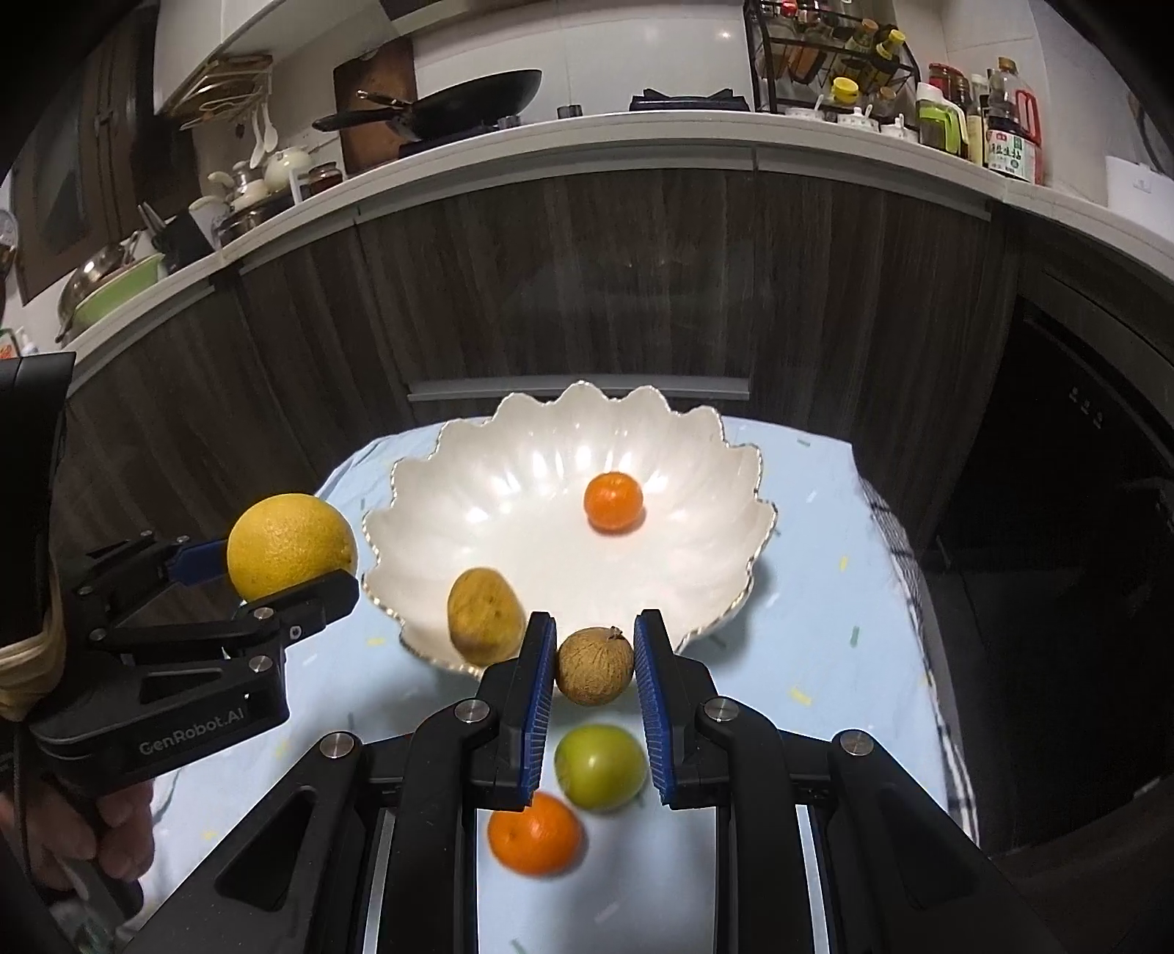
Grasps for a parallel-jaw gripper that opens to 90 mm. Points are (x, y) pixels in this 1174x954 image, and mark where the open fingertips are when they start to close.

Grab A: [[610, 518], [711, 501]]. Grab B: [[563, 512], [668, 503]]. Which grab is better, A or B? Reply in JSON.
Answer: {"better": "B", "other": "finger_hits_object"}

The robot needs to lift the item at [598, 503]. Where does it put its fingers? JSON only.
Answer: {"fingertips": [[566, 526], [662, 500]]}

